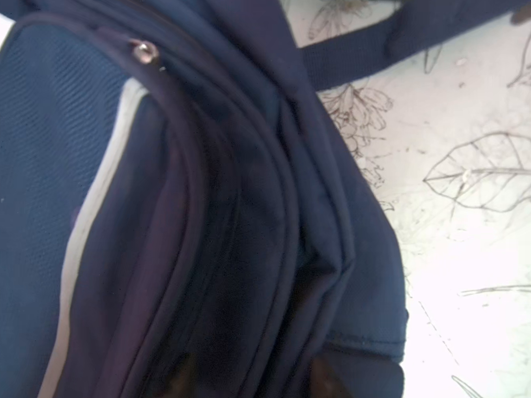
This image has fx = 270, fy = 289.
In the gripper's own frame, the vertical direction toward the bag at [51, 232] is up.
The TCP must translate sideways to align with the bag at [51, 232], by 9.0 cm to the left.
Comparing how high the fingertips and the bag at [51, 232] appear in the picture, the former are lower.
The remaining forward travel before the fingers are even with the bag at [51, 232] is 4.6 cm.
